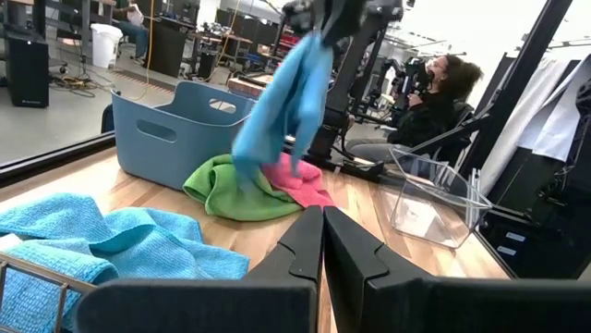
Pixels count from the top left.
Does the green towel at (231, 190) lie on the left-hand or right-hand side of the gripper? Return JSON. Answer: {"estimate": "left"}
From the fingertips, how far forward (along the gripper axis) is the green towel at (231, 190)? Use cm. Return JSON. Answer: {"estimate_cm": 29.1}
